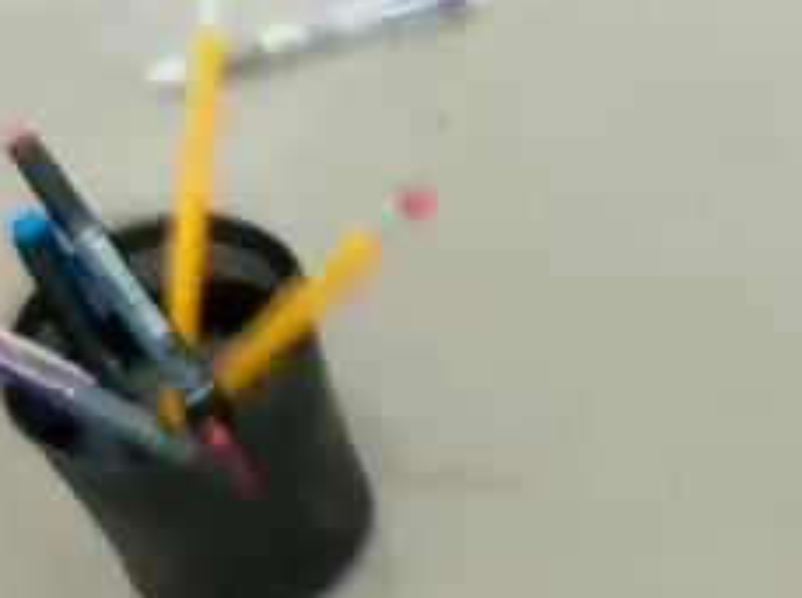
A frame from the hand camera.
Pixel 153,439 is 91 mm above the tabletop.
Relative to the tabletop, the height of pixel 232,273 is 80 mm.
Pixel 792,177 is 0 mm above the tabletop.
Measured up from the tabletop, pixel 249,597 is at 15 mm.
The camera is 334 mm above the tabletop.
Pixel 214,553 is 42 mm above the tabletop.
